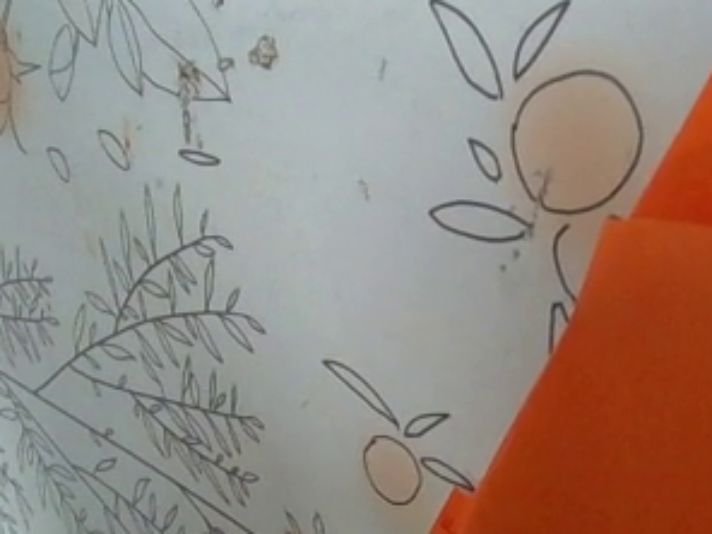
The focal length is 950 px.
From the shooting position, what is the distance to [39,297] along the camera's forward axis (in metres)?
0.155

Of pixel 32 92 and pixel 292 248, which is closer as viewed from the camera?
pixel 292 248

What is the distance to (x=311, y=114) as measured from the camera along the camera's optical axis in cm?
9.8

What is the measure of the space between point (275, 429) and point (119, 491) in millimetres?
47

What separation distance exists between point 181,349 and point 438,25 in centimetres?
6.1

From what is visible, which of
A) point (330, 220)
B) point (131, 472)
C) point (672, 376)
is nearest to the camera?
point (672, 376)

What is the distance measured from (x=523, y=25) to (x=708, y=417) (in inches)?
1.35

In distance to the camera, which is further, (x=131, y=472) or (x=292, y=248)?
(x=131, y=472)

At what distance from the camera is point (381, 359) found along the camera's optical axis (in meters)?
0.097

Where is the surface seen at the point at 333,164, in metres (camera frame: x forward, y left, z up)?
(0.097, 0.002, 0.010)

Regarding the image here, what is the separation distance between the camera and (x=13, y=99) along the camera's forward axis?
0.480ft

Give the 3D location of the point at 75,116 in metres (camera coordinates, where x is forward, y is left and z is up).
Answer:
(0.134, 0.037, 0.020)

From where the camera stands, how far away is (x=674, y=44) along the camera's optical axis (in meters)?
0.067

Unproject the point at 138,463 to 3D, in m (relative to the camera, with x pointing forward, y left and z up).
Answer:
(0.143, 0.032, -0.029)

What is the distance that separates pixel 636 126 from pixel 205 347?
68mm

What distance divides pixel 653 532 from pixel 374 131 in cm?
4.5

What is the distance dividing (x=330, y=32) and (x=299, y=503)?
5.5cm

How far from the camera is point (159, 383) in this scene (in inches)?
5.22

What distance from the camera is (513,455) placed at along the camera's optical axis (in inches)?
3.26

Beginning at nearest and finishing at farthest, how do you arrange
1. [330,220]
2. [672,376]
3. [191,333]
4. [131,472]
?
1. [672,376]
2. [330,220]
3. [191,333]
4. [131,472]

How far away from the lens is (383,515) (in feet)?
0.336

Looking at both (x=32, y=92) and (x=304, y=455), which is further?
(x=32, y=92)

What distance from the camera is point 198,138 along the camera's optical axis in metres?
0.114
